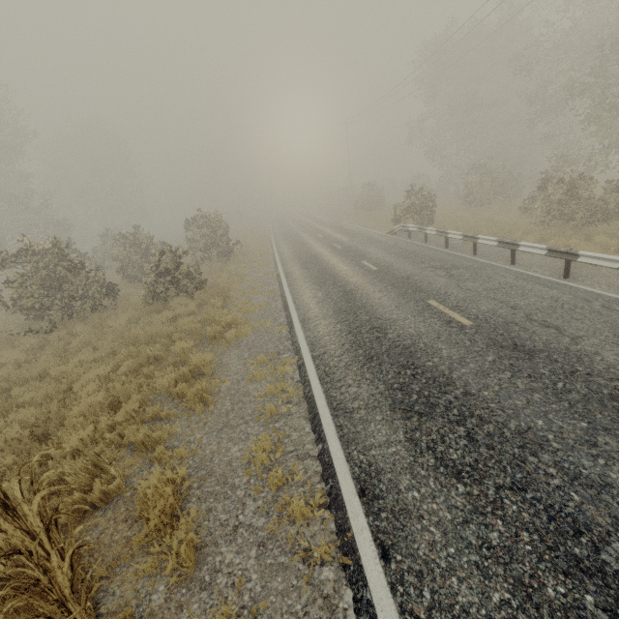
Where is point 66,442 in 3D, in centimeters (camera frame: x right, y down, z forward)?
(-424, 232, 540)

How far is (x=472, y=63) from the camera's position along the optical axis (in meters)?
28.7

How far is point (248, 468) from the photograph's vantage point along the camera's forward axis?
451 centimetres

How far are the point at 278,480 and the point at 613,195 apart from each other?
17.1 metres

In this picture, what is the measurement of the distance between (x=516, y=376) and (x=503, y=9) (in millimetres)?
34090

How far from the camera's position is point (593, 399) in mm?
4234

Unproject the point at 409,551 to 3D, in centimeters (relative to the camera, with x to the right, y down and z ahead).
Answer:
(97, 235, 300)

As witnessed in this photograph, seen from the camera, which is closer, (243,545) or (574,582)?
(574,582)

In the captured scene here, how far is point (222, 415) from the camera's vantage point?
227 inches

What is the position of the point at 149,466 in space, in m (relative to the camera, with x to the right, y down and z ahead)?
(-2.52, 2.48, 4.88)

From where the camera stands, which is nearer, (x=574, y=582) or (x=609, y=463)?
(x=574, y=582)

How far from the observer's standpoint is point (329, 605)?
286cm

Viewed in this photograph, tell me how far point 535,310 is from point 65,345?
571 inches

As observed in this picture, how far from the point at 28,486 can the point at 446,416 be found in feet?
20.5

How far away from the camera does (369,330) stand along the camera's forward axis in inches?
293

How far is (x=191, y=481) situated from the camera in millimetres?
4121

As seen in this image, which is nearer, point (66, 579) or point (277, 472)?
point (66, 579)

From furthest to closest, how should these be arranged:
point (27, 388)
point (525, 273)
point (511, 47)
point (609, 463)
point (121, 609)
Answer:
point (511, 47)
point (525, 273)
point (27, 388)
point (609, 463)
point (121, 609)

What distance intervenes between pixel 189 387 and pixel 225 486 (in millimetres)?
2954

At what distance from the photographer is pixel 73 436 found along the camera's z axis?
557 cm

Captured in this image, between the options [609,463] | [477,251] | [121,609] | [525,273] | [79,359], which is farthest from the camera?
[477,251]

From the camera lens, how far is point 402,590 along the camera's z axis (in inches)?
108
